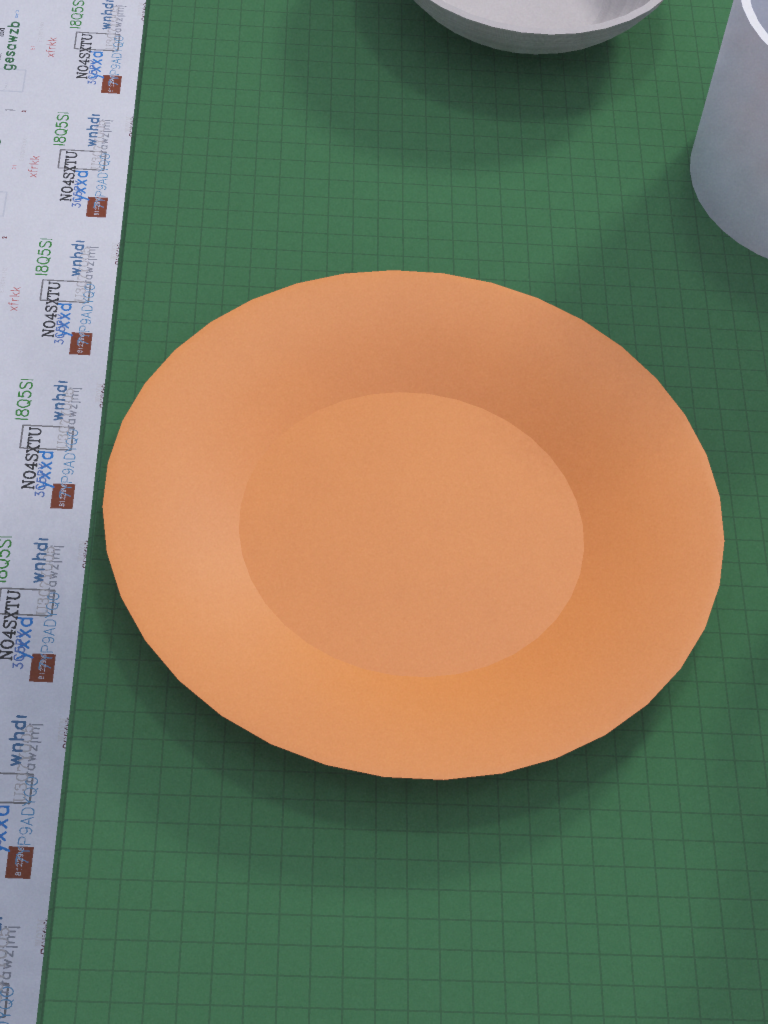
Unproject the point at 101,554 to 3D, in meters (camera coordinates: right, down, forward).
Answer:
(-0.085, 0.013, 0.590)

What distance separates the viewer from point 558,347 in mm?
632

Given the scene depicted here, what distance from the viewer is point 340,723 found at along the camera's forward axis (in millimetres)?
547

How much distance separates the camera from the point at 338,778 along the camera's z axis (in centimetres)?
55.2

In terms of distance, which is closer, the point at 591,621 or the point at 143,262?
the point at 591,621

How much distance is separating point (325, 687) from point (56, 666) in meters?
0.988

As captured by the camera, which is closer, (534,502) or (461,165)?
(534,502)

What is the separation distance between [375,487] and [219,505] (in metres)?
0.049

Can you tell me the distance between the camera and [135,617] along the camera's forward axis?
1.830ft

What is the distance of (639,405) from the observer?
0.619 m

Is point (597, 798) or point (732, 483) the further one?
point (732, 483)

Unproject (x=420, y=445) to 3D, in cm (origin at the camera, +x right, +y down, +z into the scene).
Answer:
(1.2, -2.1, 61.8)

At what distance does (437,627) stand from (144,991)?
0.138 metres

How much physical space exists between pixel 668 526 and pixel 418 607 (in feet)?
0.265

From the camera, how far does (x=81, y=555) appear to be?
5.169 feet

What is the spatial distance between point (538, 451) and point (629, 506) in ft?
0.119

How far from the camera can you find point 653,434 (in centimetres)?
61.4

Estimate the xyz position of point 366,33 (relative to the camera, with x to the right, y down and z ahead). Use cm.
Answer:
(-0.7, -17.9, 73.4)

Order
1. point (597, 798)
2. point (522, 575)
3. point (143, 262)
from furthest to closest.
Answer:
1. point (143, 262)
2. point (522, 575)
3. point (597, 798)

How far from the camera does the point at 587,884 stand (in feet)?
1.769

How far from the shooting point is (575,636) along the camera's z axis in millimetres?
576

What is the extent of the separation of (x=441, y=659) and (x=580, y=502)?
73 millimetres

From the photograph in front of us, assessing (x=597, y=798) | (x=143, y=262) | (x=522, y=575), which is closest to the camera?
(x=597, y=798)
